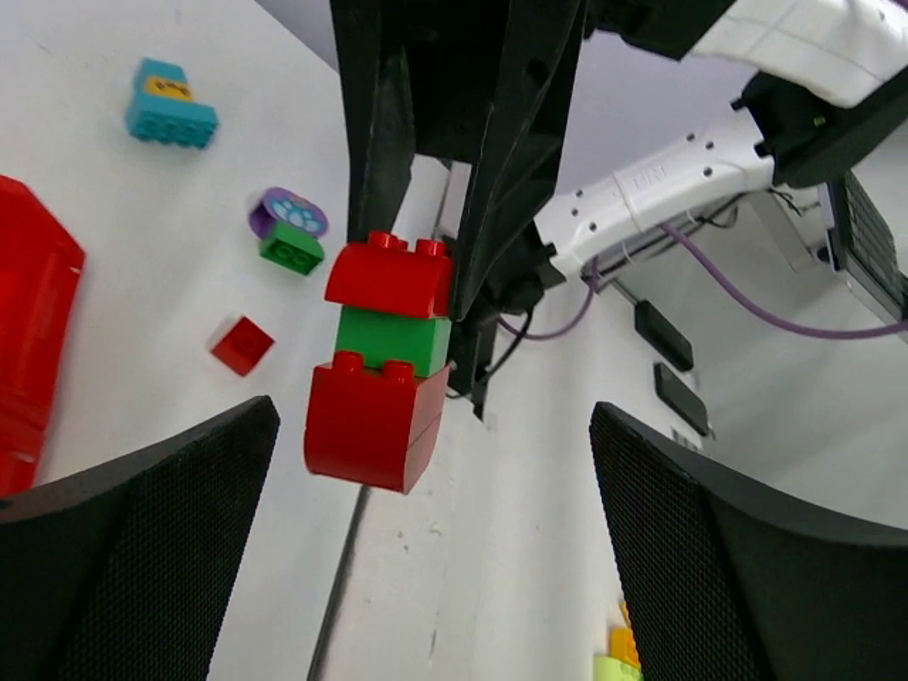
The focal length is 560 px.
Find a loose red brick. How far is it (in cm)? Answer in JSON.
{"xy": [243, 345], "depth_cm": 41.3}
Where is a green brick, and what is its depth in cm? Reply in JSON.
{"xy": [290, 251], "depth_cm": 47.8}
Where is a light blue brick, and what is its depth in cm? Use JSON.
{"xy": [173, 111], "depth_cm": 44.4}
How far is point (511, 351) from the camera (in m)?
0.648
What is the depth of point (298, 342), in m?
0.471
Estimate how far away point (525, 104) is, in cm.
16.4
